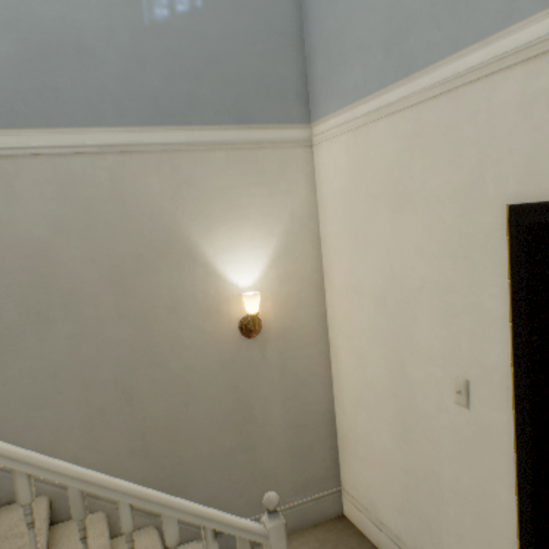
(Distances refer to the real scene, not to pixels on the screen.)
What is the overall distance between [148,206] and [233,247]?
0.53 meters

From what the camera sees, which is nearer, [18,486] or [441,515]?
[18,486]

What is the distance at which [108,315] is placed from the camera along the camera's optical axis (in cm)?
253

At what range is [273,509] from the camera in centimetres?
165

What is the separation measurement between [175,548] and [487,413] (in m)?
1.30

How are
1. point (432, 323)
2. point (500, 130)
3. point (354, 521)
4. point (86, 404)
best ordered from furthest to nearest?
point (354, 521) → point (86, 404) → point (432, 323) → point (500, 130)

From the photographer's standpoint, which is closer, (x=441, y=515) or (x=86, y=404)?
(x=441, y=515)

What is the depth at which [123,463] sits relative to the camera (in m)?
2.61

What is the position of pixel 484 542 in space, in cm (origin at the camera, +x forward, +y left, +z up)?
(203, -90, -116)

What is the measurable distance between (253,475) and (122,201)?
5.98 feet

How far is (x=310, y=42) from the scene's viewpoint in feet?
9.26

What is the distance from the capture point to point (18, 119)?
2311 millimetres

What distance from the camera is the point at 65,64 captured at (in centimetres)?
238

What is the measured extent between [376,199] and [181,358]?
4.57ft

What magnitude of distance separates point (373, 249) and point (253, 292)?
75 centimetres

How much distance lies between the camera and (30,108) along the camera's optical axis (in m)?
2.33

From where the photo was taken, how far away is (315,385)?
3.06 m

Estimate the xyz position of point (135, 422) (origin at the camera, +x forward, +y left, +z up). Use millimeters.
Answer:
(2620, 779, -830)

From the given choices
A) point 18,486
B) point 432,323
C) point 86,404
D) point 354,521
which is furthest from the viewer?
point 354,521

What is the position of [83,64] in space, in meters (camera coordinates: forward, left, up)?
(2.41, 0.97, 1.06)

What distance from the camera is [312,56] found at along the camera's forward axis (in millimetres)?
2816

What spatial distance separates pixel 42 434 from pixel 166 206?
1366 millimetres

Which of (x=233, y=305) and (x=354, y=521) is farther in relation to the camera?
(x=354, y=521)
